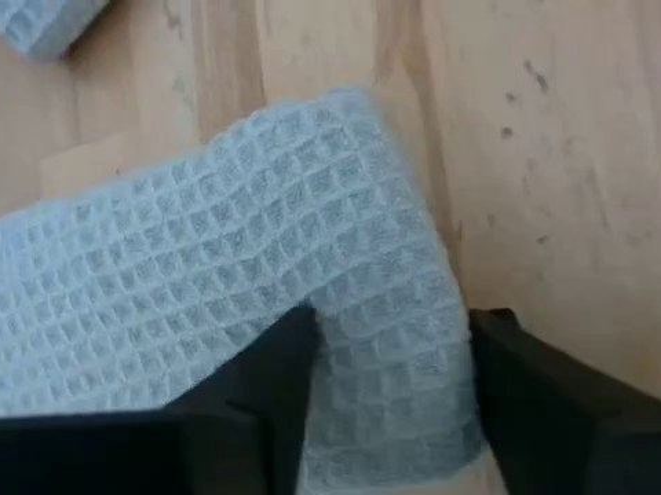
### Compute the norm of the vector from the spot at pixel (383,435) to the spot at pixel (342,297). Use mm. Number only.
32

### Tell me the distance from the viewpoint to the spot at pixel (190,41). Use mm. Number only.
125

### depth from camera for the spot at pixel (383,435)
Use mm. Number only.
98

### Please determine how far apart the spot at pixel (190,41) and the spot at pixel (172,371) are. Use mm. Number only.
90

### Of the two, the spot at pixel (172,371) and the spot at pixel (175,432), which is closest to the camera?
spot at pixel (175,432)

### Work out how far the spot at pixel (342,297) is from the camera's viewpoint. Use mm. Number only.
99

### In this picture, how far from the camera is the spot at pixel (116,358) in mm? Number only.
129

